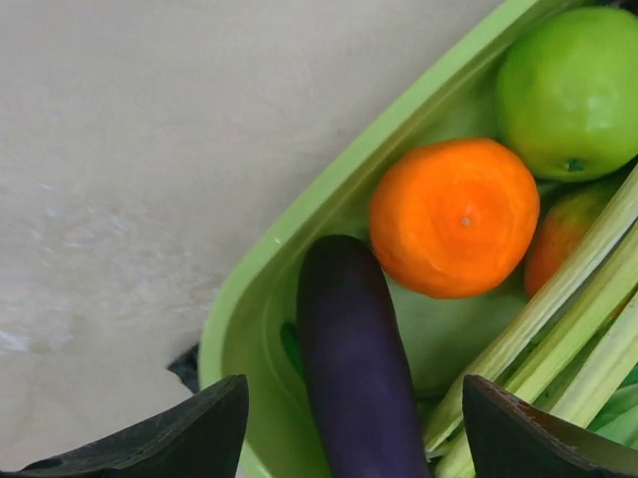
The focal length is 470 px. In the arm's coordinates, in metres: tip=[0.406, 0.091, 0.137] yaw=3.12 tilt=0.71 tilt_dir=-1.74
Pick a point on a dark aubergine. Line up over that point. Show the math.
Dark aubergine: pixel (354, 363)
Going straight down, the gripper lands at: (337, 343)
Gap right in the image ≈ 0.007 m
Gap up in the image ≈ -0.008 m
Image right, in the arm's axes = (cos(yaw), sin(yaw)) = (cos(3.12), sin(3.12)) = (-1.000, 0.022)
Image up, in the arm's axes = (-sin(yaw), cos(yaw)) = (-0.022, -1.000)
Move = gap right × image right + gap up × image up = 0.007 × (-1.000, 0.022) + (-0.008) × (-0.022, -1.000) = (-0.007, 0.008) m
Goal = tip + move = (0.406, 0.091) + (-0.007, 0.008) = (0.399, 0.099) m
Length of the move = √((-0.007)² + 0.008²) = 0.011 m
Lined up before moving (within 0.02 m)? 0.011 < 0.02, so yes
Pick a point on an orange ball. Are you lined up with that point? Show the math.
Orange ball: pixel (453, 203)
Going straight down, the gripper lands at: (337, 343)
Gap right in the image ≈ 0.053 m
Gap up in the image ≈ 0.061 m
Image right, in the arm's axes = (cos(yaw), sin(yaw)) = (cos(3.12), sin(3.12)) = (-1.000, 0.022)
Image up, in the arm's axes = (-sin(yaw), cos(yaw)) = (-0.022, -1.000)
Move = gap right × image right + gap up × image up = 0.053 × (-1.000, 0.022) + 0.061 × (-0.022, -1.000) = (-0.054, -0.060) m
Goal = tip + move = (0.406, 0.091) + (-0.054, -0.060) = (0.352, 0.031) m
Length of the move = √((-0.054)² + (-0.060)²) = 0.081 m
Lined up (within 0.02 m)? 0.081 ≥ 0.02, so no
